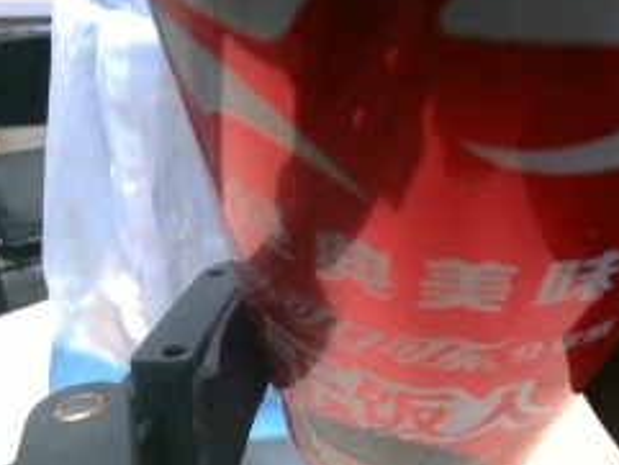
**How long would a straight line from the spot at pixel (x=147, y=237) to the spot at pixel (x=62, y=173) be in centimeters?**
Around 4.3 cm.

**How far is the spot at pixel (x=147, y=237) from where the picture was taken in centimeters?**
22.3 cm from the camera.

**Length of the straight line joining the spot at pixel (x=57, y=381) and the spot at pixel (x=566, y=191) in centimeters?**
The distance is about 26.0 cm.

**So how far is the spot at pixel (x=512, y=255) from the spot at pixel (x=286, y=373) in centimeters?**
I get 4.2 cm.

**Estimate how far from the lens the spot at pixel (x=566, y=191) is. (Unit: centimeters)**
The spot at pixel (x=566, y=191) sits about 4.3 cm away.

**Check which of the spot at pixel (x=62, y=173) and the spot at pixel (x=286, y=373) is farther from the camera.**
The more distant is the spot at pixel (x=62, y=173).

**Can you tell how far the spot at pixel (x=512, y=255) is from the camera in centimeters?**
4.9 cm or so.

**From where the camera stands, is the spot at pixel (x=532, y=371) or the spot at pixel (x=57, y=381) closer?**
Going with the spot at pixel (x=532, y=371).

